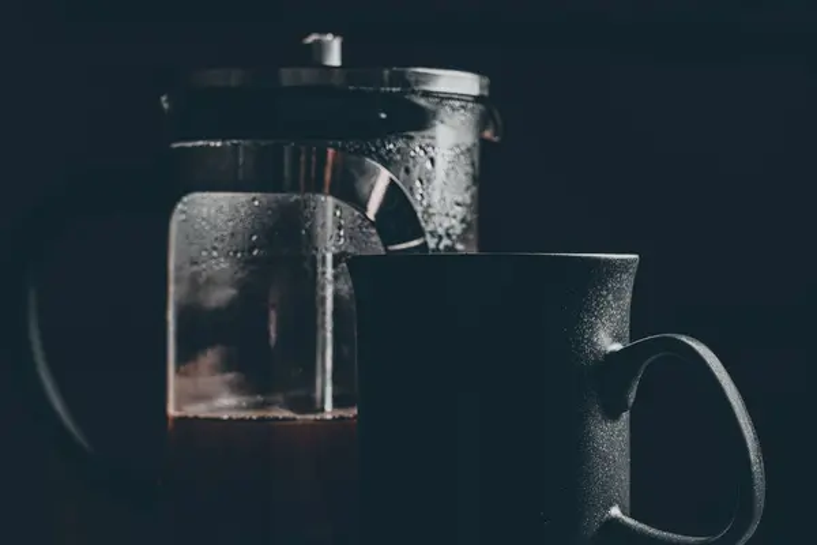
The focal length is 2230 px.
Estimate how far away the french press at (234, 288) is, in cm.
74.9
